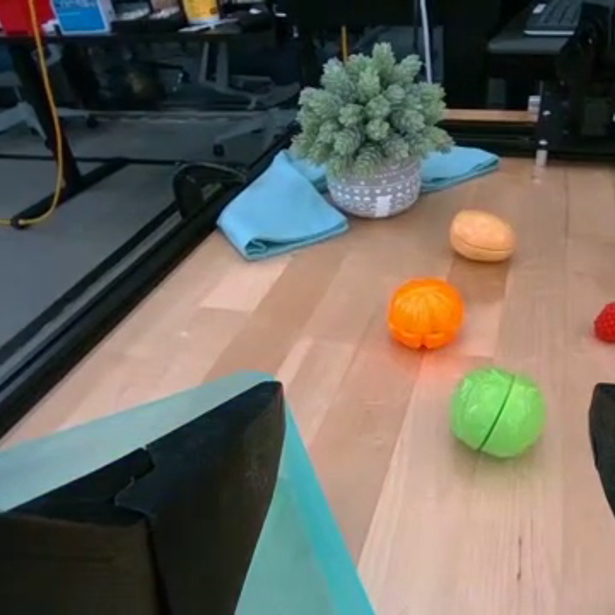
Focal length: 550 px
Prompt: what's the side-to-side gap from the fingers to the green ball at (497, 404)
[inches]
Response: right by 1.8

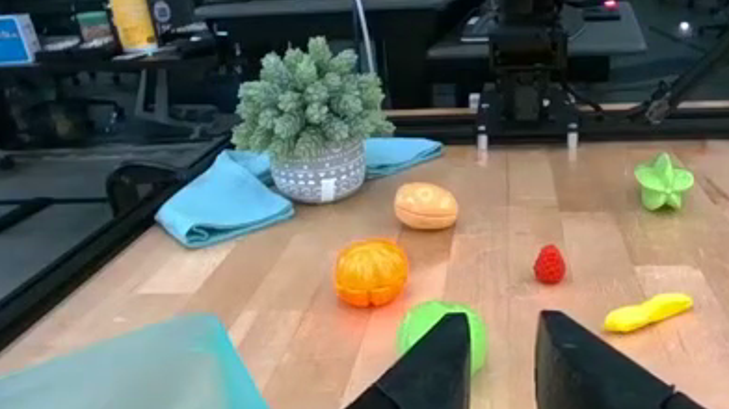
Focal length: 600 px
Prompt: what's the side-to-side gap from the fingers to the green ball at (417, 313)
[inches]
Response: left by 1.1

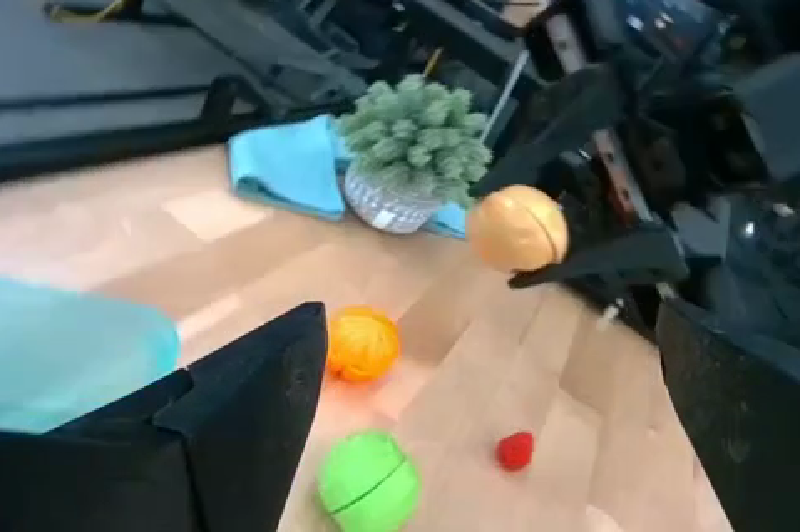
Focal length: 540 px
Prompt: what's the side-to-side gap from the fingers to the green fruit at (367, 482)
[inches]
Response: left by 1.6

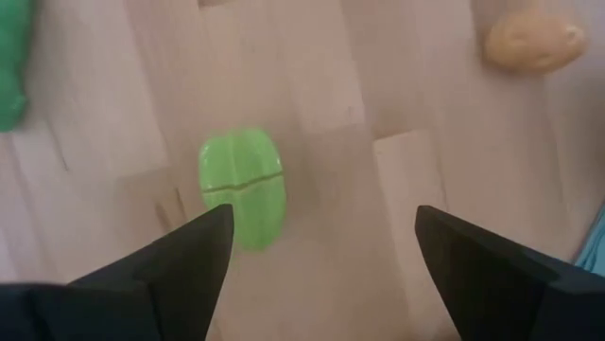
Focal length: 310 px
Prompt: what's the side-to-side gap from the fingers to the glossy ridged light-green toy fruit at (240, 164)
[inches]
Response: left by 1.9

